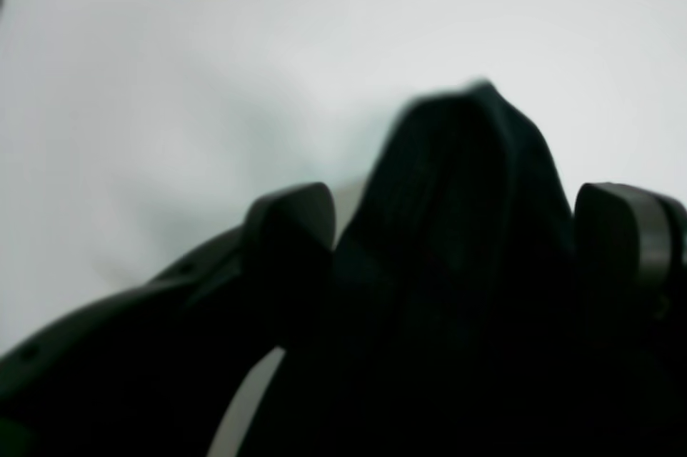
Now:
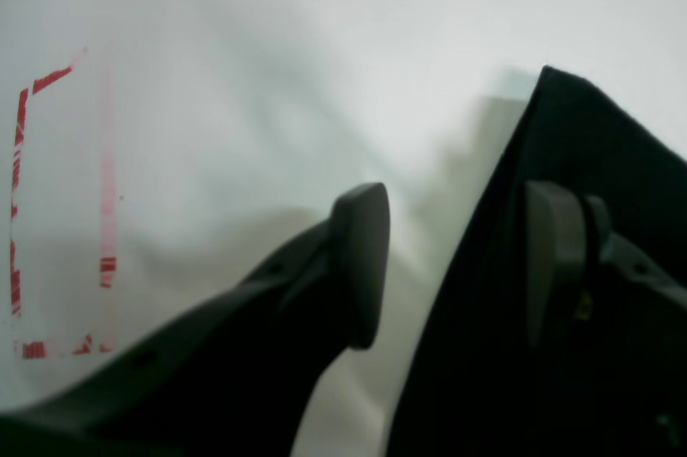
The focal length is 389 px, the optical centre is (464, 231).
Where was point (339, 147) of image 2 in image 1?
[114, 248]
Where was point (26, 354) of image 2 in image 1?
out of view
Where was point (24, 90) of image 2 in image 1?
out of view
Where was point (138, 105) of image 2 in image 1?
out of view
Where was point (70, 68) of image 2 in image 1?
out of view
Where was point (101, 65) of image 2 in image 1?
out of view
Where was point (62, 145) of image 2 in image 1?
out of view
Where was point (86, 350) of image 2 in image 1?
out of view
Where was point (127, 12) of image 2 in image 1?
out of view
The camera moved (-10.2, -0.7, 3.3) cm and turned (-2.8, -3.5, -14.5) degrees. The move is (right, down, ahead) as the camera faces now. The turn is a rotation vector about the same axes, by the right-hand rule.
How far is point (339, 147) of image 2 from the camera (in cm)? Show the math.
Same point in image 1: (114, 248)
Lens distortion: small
Without the rotation = (114, 248) rotated by (2.8, 3.5, 14.5) degrees = (162, 148)
Disparity in x = 162 − 339 = -177 px
Pixels from centre = 162 − 464 = -302 px
Depth = (focal length × move right − pixels from centre × move ahead) / disparity = (389 × (-10.2) − (-302) × 3.3) / (-177) = (-3967.8 − (-996.6)) / (-177) = -2971.2 / (-177) = 16.8 cm
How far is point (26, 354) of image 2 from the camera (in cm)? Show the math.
Same point in image 1: out of view, so can't triangulate
Estimated depth ≈ 19.2 cm
